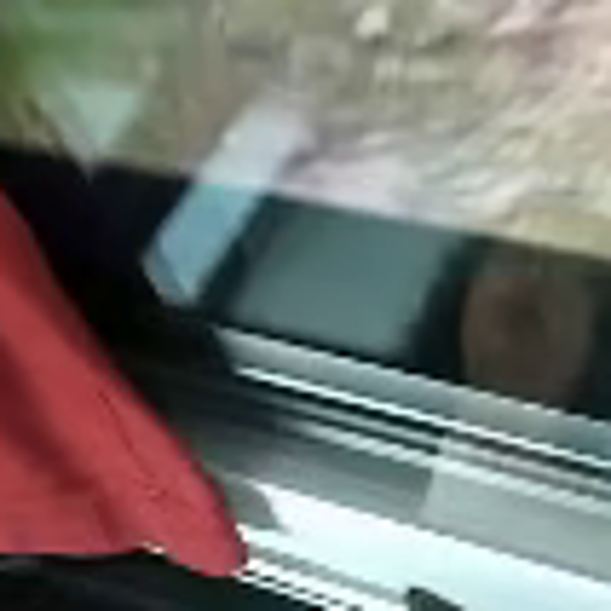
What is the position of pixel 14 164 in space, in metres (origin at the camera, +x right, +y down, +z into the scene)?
(-0.059, -0.029, 0.266)

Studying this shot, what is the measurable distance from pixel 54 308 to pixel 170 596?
93 millimetres

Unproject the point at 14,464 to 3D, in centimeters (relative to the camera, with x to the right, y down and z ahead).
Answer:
(-7.3, 4.0, 32.8)

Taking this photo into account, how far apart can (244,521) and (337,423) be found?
0.040 metres

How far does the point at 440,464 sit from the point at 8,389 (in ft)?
0.340

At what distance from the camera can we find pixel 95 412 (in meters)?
0.300

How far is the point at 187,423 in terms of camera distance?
0.301m

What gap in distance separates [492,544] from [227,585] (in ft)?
0.266

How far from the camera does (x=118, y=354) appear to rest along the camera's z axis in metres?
0.297

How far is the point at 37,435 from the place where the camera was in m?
0.318

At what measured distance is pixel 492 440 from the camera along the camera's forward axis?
0.273 m

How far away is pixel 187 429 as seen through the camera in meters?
0.301

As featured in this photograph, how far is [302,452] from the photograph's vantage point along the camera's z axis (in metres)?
0.292

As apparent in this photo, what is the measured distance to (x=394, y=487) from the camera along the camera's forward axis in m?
0.287

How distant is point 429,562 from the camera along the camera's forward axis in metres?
0.291

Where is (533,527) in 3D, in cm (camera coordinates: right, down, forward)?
(4.7, 4.6, 28.1)

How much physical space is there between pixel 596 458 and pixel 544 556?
1.11 inches
